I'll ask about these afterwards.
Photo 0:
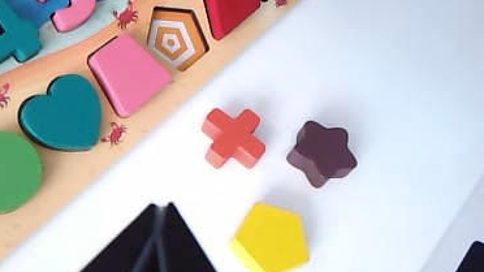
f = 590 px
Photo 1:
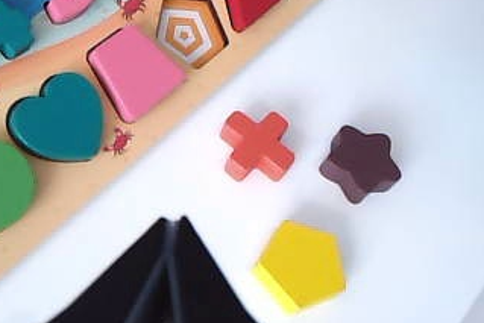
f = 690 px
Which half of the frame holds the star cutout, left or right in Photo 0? Right.
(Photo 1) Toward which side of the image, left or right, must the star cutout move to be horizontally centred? Left.
